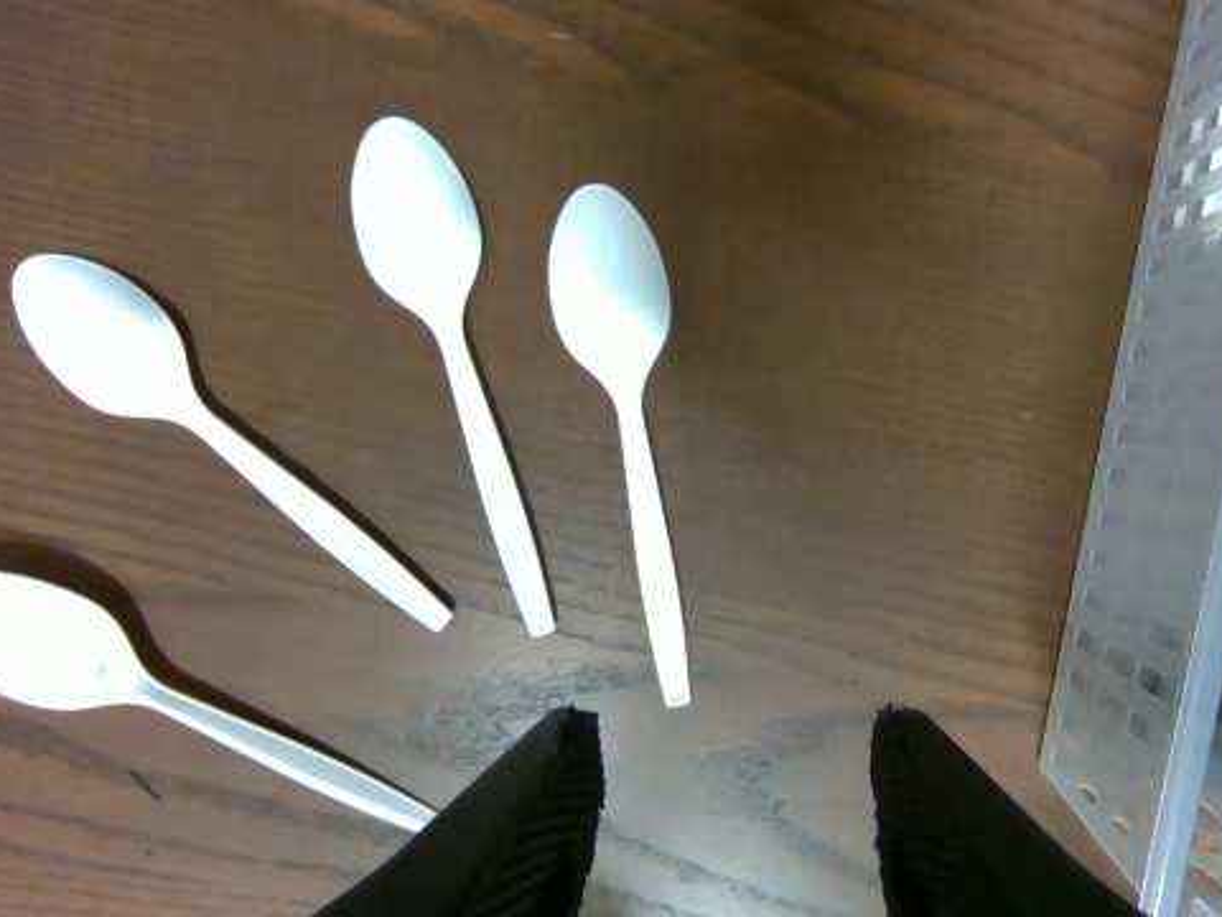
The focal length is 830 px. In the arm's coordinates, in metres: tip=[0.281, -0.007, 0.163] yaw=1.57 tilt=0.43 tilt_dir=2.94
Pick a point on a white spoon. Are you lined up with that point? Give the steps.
White spoon: at (418, 227)
Spot straight below the gripper: (675, 544)
Offset right in the picture ≈ -0.081 m
Offset up in the picture ≈ 0.100 m
Picture right, in the arm's axes = (cos(yaw), sin(yaw)) = (cos(1.57), sin(1.57)) = (0.001, 1.000)
Picture up, in the arm's axes = (-sin(yaw), cos(yaw)) = (-1.000, 0.001)
Move = offset right × picture right + offset up × picture up = -0.081 × (0.001, 1.000) + 0.100 × (-1.000, 0.001) = (-0.100, -0.081) m
New position = tip + move = (0.281, -0.007) + (-0.100, -0.081) = (0.181, -0.088) m
Length of the move = √((-0.100)² + (-0.081)²) = 0.129 m
Lined up (within 0.02 m)? 0.129 ≥ 0.02, so no
